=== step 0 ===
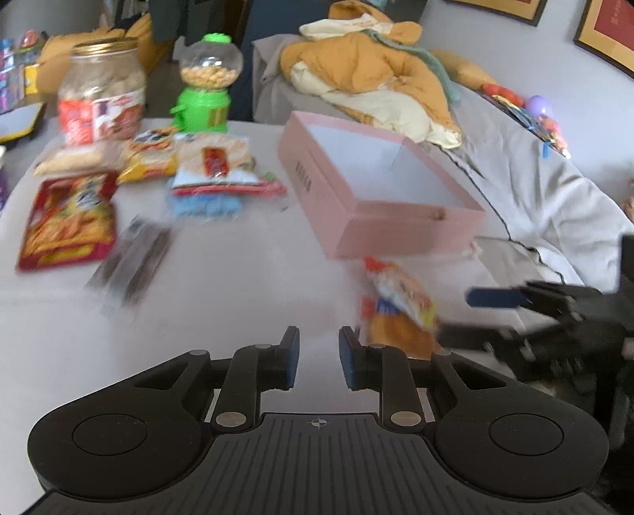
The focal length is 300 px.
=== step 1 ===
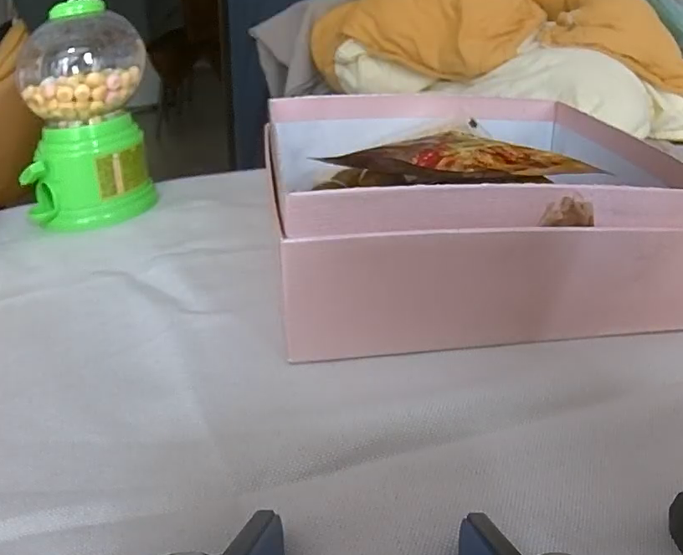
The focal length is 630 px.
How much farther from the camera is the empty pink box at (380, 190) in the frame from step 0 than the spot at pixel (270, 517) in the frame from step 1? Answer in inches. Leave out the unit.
10.5
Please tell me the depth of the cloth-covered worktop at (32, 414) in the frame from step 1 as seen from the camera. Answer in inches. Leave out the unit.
8.3
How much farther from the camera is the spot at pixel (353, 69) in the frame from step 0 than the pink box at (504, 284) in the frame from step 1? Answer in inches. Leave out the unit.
25.2
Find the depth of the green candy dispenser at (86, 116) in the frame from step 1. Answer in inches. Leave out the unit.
14.6
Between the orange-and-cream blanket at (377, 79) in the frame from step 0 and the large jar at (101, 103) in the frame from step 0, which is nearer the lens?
large jar
